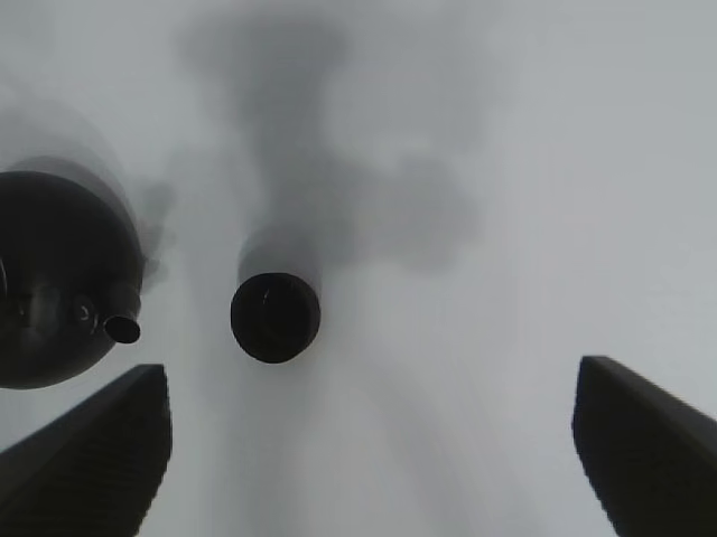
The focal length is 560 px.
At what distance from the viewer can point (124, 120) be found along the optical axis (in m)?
0.35

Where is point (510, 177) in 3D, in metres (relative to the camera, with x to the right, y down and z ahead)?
(0.080, -0.038, 0.298)

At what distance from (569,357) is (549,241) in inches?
2.42

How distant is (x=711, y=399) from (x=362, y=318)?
17.9cm

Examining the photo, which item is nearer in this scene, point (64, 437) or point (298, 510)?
point (64, 437)

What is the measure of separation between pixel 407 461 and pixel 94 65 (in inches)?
12.12

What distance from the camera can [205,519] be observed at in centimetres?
35.1

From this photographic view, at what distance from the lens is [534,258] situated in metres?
0.29

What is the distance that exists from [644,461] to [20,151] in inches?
16.22

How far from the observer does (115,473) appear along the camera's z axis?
9.7cm

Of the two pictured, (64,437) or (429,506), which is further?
(429,506)

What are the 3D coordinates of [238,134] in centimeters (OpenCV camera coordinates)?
(-7.1, -6.8, 33.2)

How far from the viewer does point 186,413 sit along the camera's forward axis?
0.36 meters

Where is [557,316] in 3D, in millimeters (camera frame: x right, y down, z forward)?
(103, 35, 293)

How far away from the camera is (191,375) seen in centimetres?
35.8

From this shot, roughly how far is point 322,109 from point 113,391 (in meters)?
0.24

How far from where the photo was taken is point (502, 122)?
300 mm

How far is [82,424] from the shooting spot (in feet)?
0.30

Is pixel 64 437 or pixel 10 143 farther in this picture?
pixel 10 143

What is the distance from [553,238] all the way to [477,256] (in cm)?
4.0

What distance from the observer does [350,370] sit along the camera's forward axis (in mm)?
326
